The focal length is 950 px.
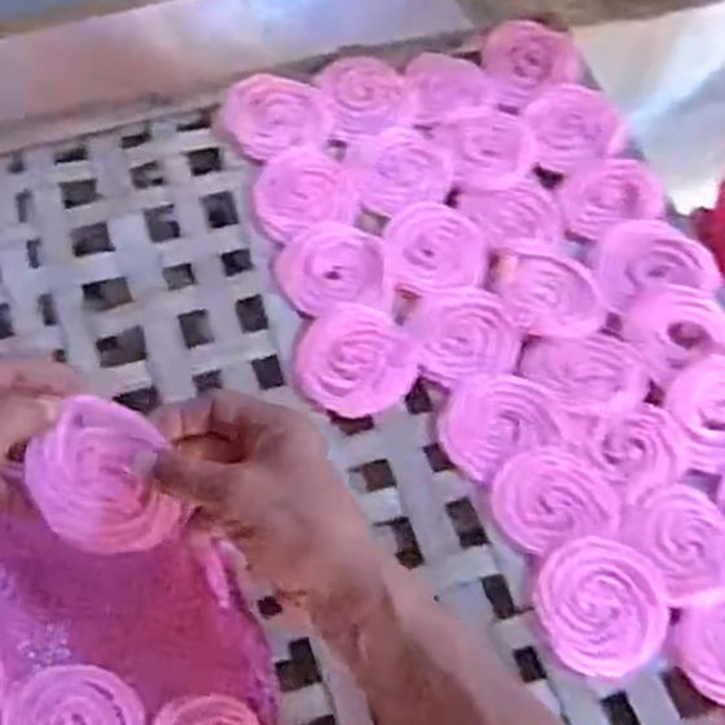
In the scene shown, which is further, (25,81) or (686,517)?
(25,81)

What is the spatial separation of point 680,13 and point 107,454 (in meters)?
1.003

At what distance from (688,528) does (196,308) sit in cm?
32.2

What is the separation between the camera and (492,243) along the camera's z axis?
26.59 inches

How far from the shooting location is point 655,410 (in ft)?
2.047

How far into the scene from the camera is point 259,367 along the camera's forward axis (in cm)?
60.7

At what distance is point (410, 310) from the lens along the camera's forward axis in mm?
639

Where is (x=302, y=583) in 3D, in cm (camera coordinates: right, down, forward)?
(-2.7, 9.7, 41.0)

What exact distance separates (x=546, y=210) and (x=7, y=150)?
37.4 cm

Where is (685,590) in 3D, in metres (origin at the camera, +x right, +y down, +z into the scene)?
(0.176, 0.130, 0.570)

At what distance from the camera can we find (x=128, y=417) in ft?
1.541

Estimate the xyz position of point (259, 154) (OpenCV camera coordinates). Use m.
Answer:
(-0.074, -0.142, 0.664)

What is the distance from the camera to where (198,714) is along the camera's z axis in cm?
46.2

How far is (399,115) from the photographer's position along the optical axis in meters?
0.710

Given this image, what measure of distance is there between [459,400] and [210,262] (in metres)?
0.185

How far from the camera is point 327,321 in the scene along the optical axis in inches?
24.43

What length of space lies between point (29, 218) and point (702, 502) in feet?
1.495

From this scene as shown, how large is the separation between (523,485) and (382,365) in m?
0.112

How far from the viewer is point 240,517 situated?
0.417 m
